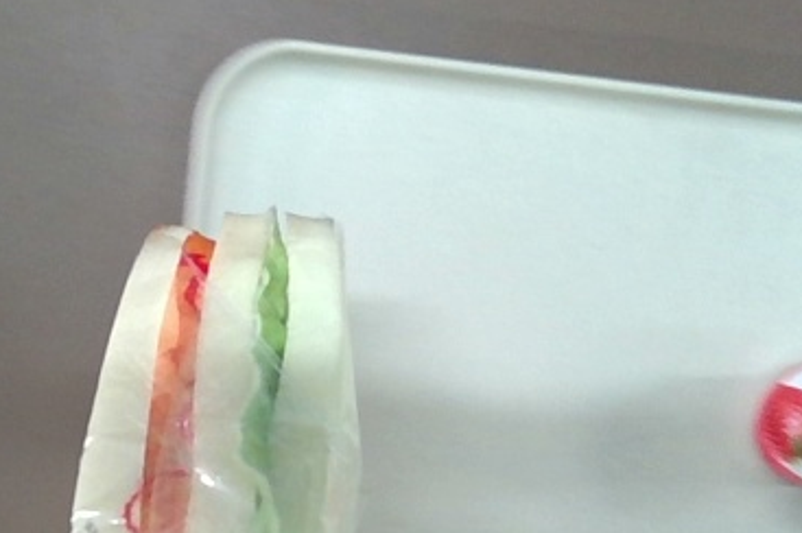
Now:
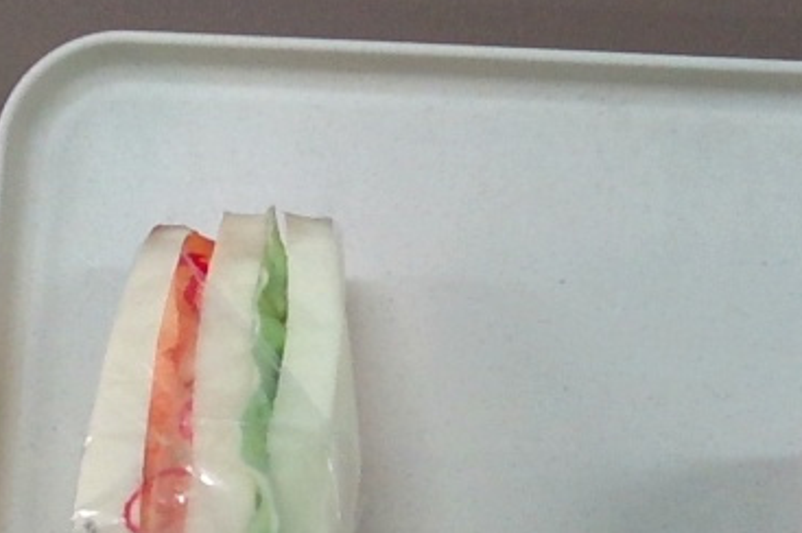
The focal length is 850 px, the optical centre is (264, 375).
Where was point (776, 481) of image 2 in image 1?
[721, 394]
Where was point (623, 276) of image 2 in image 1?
[639, 249]
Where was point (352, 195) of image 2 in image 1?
[453, 180]
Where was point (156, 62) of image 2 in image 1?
[314, 70]
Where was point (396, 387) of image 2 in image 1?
[473, 321]
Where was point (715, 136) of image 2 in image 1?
[719, 148]
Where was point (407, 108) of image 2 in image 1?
[498, 115]
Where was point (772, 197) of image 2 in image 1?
[751, 196]
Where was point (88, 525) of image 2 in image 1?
moved
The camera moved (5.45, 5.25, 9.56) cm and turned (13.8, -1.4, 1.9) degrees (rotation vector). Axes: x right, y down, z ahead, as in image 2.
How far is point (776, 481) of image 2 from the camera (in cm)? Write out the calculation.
In image 1: (721, 394)
Lens distortion: small
Without the rotation = (721, 394) rotated by (-13.8, 1.4, -1.9) degrees = (768, 589)
Parallax in y = 589 - 481 = 108 px
Pixels from centre = 589 - 375 = 214 px
Depth = (focal length · move down - pixels from centre · move ahead) / parallax = (850 · 5.25 - 214 · 9.56) / 108 = (4462.5 - 2045.84) / 108 = 2416.66 / 108 = 22.4 cm
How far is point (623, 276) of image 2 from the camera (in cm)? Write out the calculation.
In image 1: (639, 249)
Lens distortion: small
Without the rotation = (639, 249) rotated by (-13.8, 1.4, -1.9) degrees = (660, 442)
Parallax in y = 442 - 276 = 166 px
Pixels from centre = 442 - 375 = 67 px
Depth = (focal length · move down - pixels from centre · move ahead) / parallax = (850 · 5.25 - 67 · 9.56) / 166 = (4462.5 - 640.52) / 166 = 3821.98 / 166 = 23.0 cm
